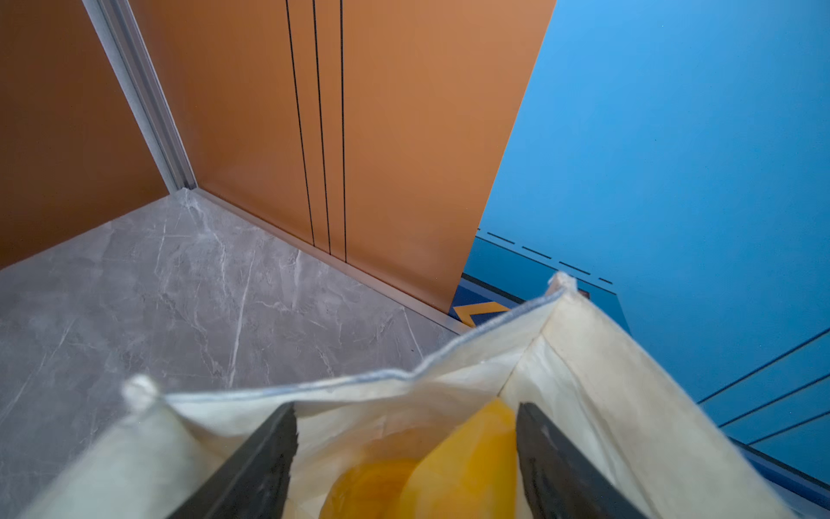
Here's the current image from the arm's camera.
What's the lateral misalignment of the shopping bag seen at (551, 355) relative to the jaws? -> Right 62 mm
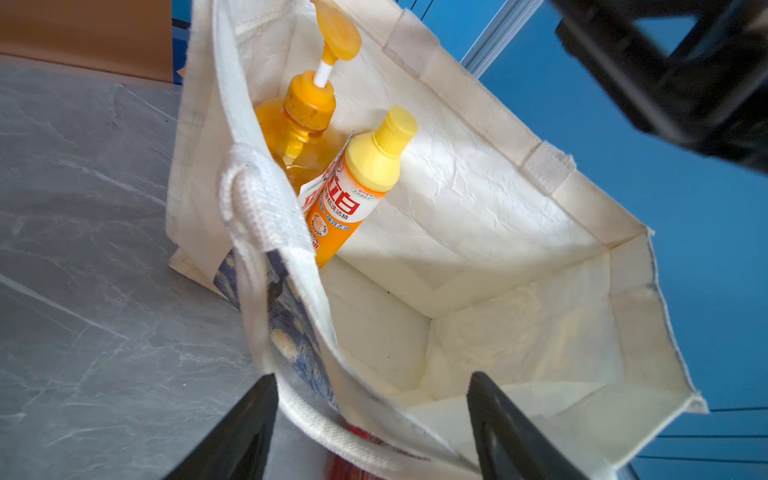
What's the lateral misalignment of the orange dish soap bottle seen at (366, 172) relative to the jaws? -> Left 8 mm
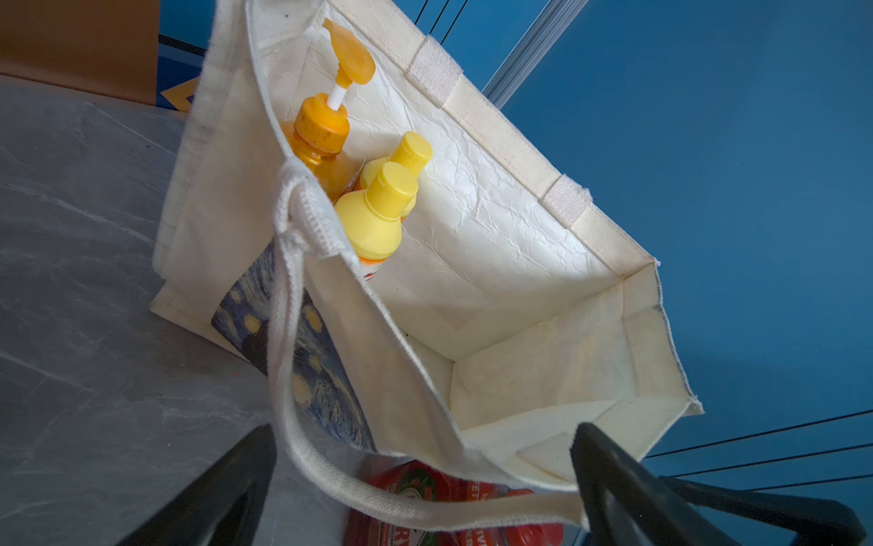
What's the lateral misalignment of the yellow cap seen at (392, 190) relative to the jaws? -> Left 23 mm
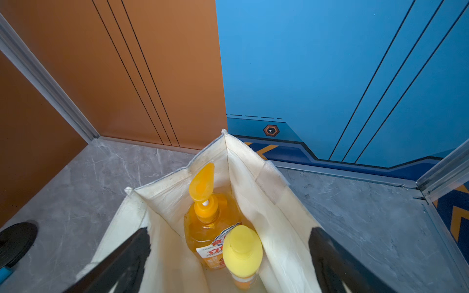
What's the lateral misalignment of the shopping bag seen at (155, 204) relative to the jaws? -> Left 106 mm
